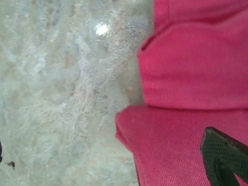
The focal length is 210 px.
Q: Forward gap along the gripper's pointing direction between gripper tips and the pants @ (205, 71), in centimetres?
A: 10 centimetres
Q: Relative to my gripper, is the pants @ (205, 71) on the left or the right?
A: right
